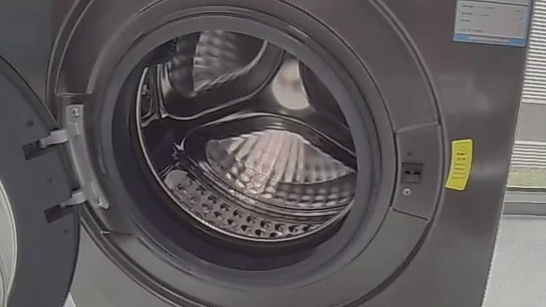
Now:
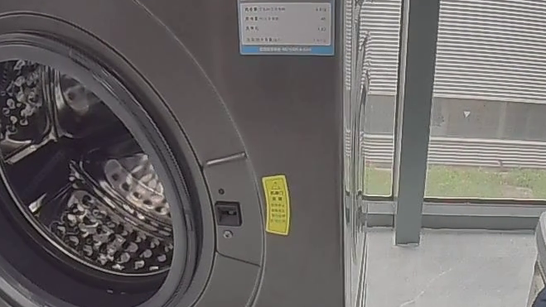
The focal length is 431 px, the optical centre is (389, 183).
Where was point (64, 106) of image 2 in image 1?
[170, 87]
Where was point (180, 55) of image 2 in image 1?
[397, 37]
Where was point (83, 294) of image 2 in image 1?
[226, 258]
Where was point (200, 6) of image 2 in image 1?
out of view
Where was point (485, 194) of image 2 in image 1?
[532, 183]
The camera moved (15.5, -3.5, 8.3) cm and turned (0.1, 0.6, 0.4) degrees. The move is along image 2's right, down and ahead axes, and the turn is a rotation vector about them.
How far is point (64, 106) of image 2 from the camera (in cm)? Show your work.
Match in image 1: (170, 87)
Lens distortion: too large to triangulate
Depth by eye ~ 62.1 cm
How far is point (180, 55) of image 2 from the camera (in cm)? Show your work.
Match in image 1: (397, 37)
Lens distortion: too large to triangulate
Depth by eye ~ 29.0 cm
